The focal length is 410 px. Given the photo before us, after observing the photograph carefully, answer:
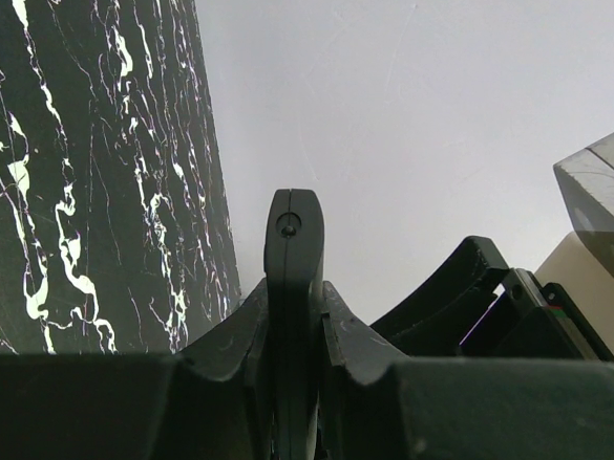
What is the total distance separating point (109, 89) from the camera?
342 mm

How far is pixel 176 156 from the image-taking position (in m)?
0.477

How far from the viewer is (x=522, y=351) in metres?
0.145

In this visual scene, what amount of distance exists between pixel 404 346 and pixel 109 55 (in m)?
0.339

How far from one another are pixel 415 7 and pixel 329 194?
0.325m

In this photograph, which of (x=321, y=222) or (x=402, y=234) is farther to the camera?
(x=402, y=234)

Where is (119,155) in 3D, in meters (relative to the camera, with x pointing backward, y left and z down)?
(-0.349, 0.162, -0.064)

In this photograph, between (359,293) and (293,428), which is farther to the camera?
(359,293)

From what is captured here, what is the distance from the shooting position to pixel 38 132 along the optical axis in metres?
0.254

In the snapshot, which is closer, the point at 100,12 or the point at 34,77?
the point at 34,77

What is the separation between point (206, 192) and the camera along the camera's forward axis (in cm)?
56.9

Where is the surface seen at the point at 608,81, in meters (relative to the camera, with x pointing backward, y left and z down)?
(-0.651, -0.476, -0.236)

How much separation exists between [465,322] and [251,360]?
0.119m

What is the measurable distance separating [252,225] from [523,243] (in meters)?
0.482

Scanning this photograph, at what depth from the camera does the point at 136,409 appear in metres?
0.033

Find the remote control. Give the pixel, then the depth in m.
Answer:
[294,255], 0.091 m

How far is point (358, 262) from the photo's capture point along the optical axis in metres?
0.752

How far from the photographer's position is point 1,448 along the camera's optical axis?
29 millimetres
